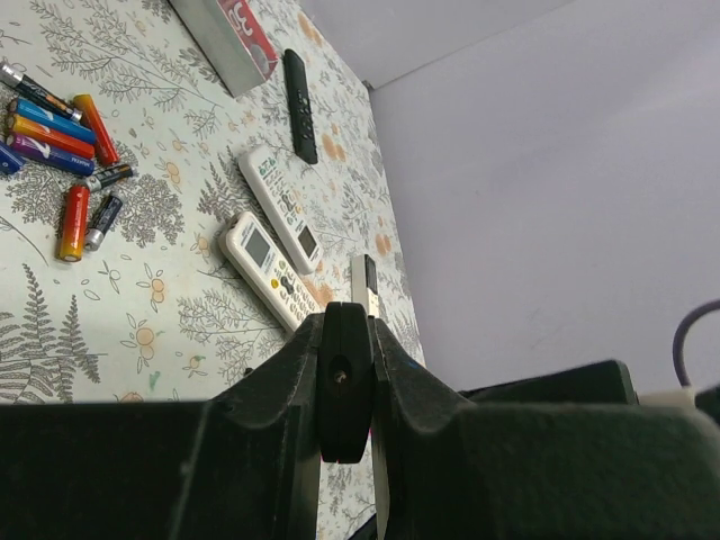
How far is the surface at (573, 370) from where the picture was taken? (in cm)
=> 22.6 cm
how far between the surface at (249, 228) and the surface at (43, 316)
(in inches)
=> 6.7 in
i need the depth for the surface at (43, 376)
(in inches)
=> 8.4 in
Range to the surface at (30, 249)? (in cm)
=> 22.3 cm
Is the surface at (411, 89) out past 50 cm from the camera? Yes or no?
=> yes
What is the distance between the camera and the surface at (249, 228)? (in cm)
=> 36.3 cm
